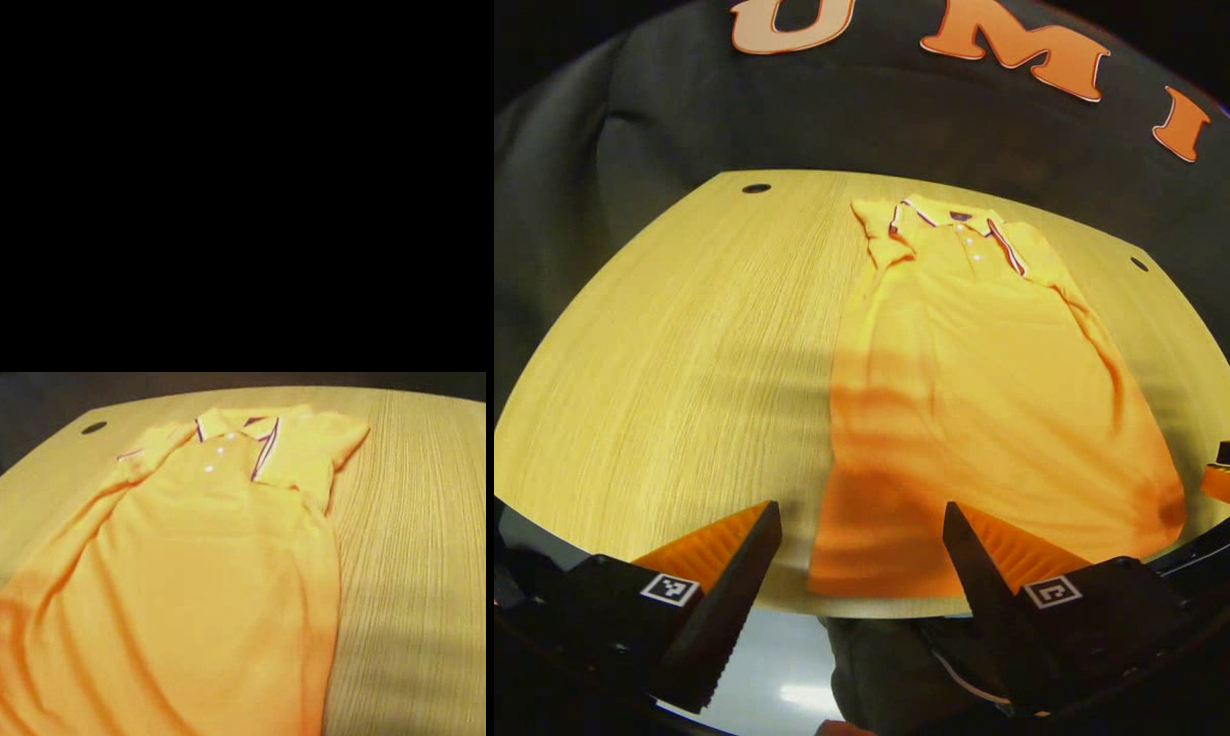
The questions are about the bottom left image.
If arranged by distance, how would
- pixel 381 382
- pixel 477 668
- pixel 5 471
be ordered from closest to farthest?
1. pixel 477 668
2. pixel 381 382
3. pixel 5 471

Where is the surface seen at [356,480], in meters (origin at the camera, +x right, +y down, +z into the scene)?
(0.106, -0.083, 0.354)

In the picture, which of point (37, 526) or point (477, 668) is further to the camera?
point (37, 526)

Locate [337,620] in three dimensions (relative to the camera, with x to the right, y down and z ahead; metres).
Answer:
(0.058, 0.045, 0.227)

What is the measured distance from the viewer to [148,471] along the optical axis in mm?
414

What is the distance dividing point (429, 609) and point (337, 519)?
0.118m

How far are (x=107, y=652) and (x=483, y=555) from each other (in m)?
0.279

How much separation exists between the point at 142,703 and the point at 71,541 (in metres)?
0.197

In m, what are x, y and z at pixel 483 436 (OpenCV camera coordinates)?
(0.307, -0.194, 0.419)

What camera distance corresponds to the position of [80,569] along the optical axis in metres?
0.298

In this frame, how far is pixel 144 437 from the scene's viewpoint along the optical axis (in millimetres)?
534

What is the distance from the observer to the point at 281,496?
0.334m

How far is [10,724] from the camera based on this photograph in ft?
0.651

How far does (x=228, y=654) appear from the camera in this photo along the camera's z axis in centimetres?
21.9

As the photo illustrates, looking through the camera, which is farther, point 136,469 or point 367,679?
point 136,469

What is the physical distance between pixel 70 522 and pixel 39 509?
0.415ft

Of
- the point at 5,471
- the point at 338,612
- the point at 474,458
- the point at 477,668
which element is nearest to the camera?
the point at 477,668

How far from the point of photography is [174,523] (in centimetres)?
32.7

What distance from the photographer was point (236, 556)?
283 millimetres

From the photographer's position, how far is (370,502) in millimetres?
323

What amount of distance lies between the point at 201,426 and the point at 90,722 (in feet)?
1.447

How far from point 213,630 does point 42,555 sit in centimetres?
19.7

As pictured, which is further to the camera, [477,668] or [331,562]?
[331,562]
